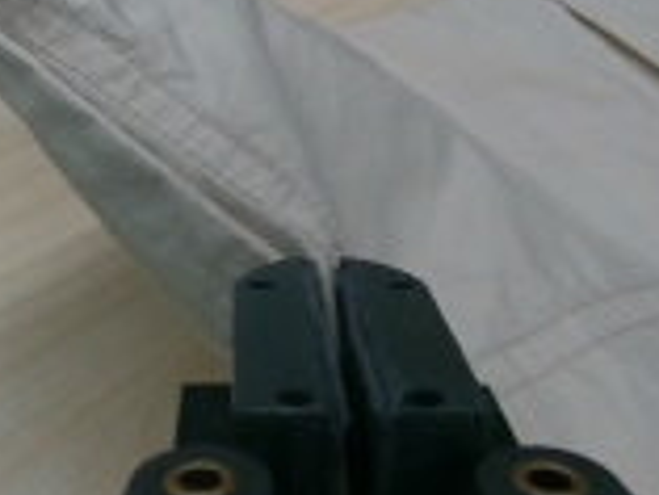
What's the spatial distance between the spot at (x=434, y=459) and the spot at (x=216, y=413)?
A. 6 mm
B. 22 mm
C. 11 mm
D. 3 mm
B
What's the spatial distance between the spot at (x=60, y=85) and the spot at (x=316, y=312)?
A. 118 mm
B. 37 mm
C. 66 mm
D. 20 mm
C
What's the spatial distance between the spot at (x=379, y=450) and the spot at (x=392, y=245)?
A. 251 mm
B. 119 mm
B
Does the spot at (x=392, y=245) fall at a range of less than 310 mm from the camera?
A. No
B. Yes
B
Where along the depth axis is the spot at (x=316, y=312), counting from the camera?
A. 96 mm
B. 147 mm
A
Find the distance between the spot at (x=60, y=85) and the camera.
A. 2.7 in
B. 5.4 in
B
